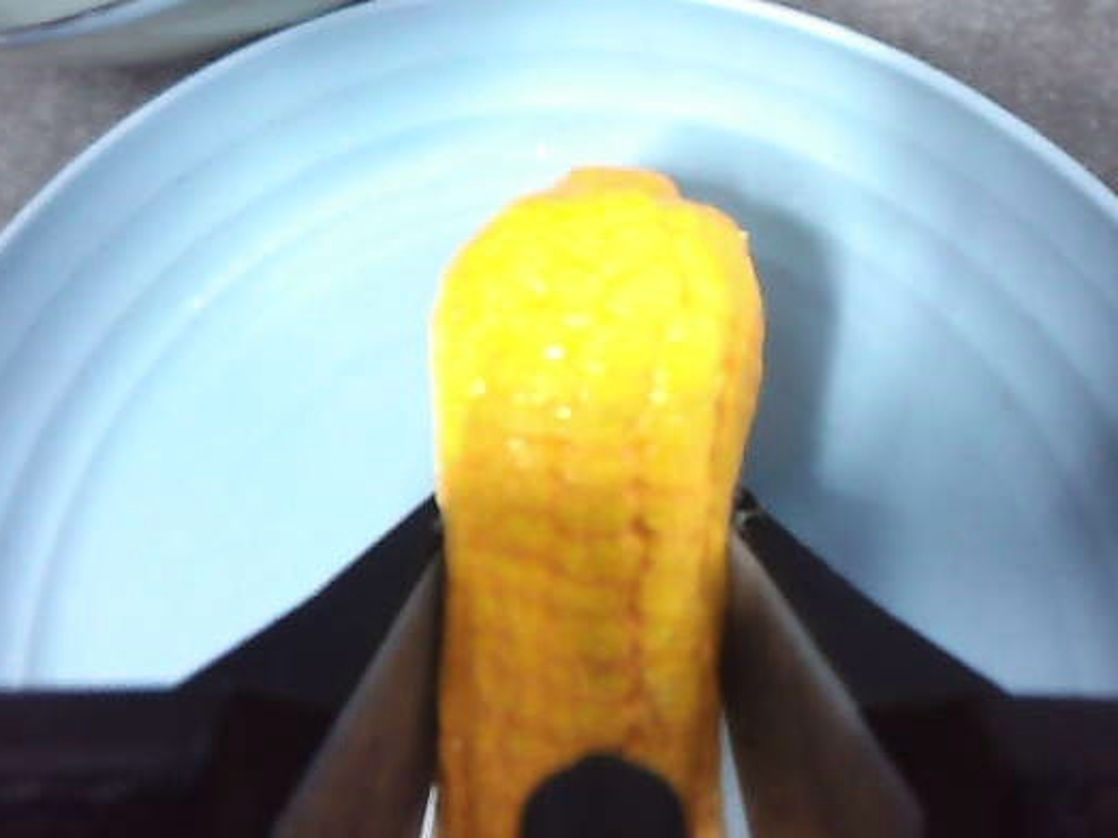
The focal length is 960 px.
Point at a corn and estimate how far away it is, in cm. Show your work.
Position in the image: (597, 319)
Opposite edges: (441, 503), (730, 503)
Apparent size = 730 - 441 = 289 px
Actual size ~ 3.2 cm
Distance = focal length * actual size / apparent size = 960 * 3.2 / 289 = 10.6 cm
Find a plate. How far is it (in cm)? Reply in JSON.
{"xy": [159, 422], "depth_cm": 15.3}
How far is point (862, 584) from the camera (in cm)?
12.7
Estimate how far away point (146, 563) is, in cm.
15.1
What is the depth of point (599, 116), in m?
0.139
